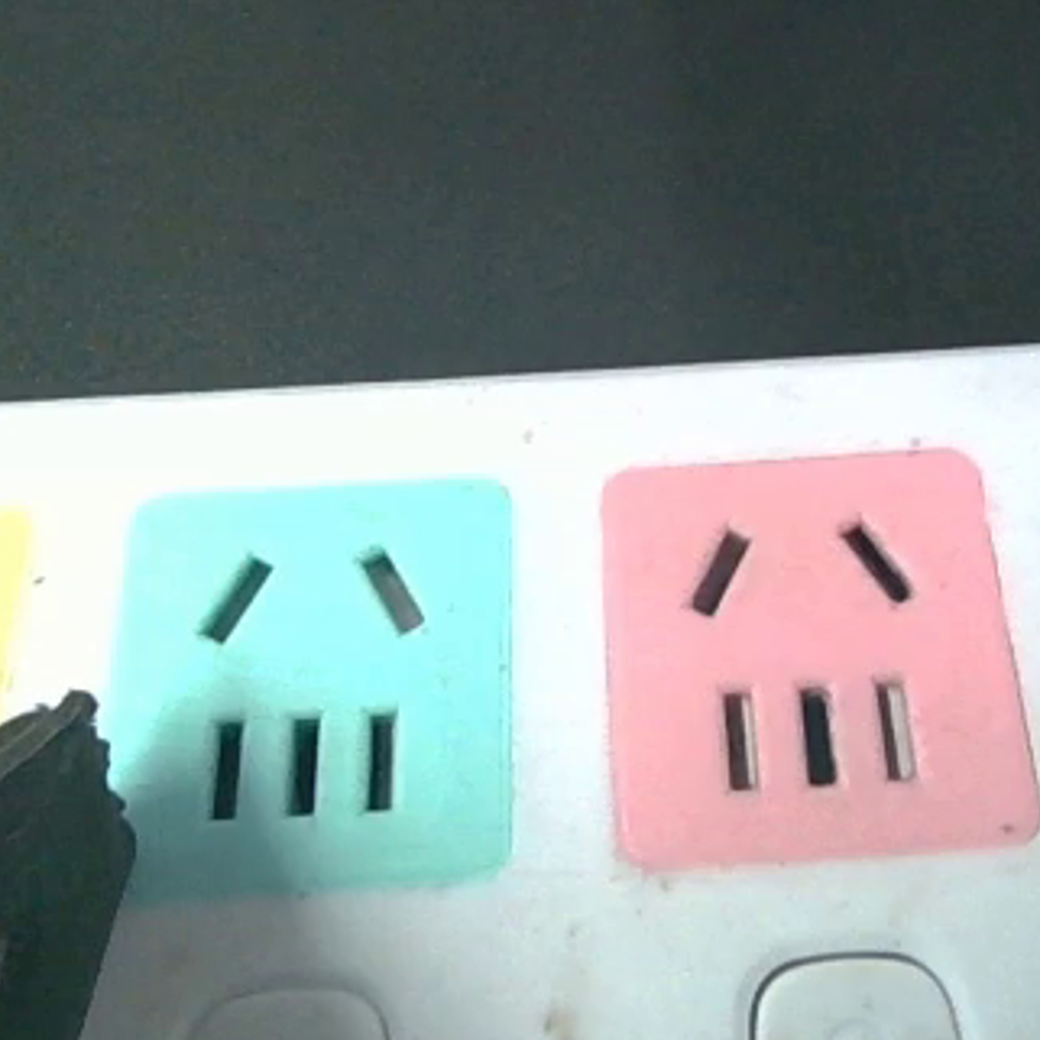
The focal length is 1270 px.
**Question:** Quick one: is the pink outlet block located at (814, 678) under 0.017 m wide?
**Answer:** no

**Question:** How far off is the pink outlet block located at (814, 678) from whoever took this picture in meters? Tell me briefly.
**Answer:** Maybe 0.105 m.

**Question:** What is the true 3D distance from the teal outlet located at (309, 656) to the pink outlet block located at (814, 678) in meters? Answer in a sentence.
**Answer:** They're about 0.042 m apart.

